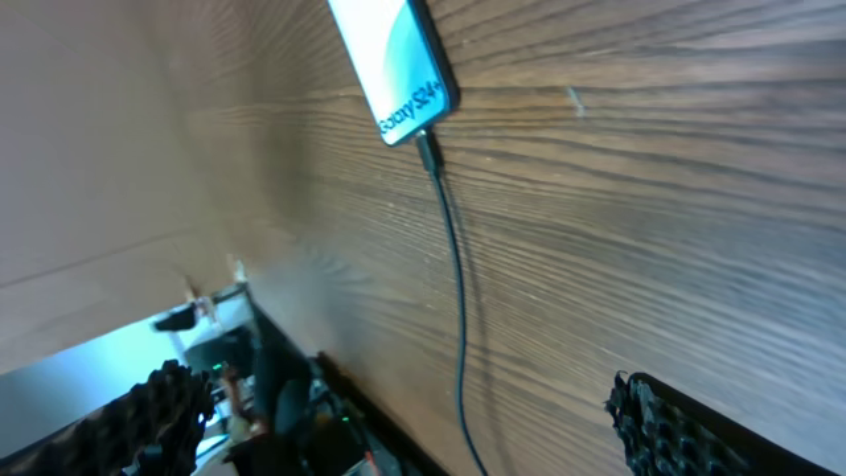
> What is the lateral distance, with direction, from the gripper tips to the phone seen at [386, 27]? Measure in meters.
0.019 m to the left
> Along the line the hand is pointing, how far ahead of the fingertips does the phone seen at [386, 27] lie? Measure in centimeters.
18.4 cm
